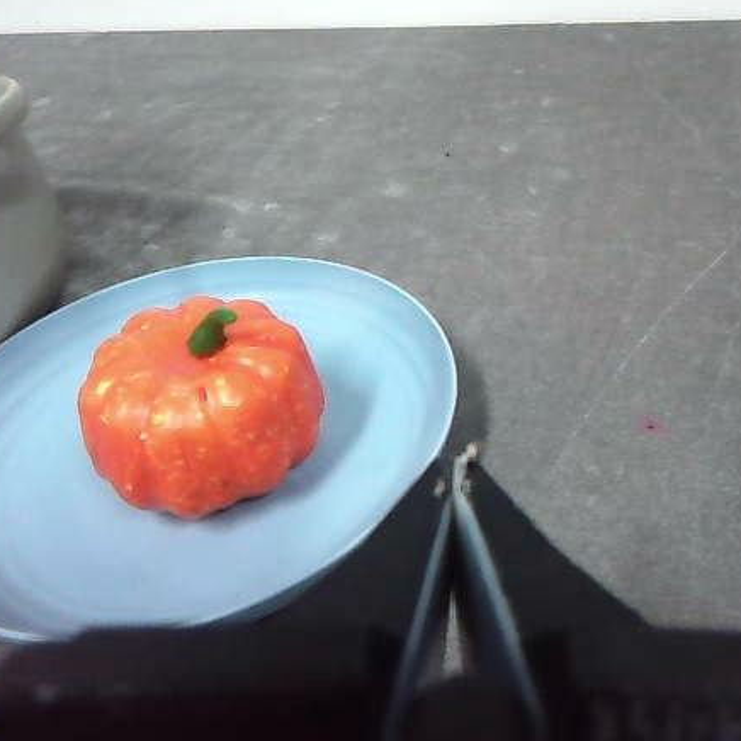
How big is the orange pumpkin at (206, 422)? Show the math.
Physical size: about 7.4 cm
Edge pixels: (166, 309), (234, 501)
Apparent size = sqrt((234 - 166)^2 + (501 - 309)^2) = 204 px
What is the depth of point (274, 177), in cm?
49.4
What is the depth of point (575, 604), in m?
0.08
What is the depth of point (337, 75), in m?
0.64
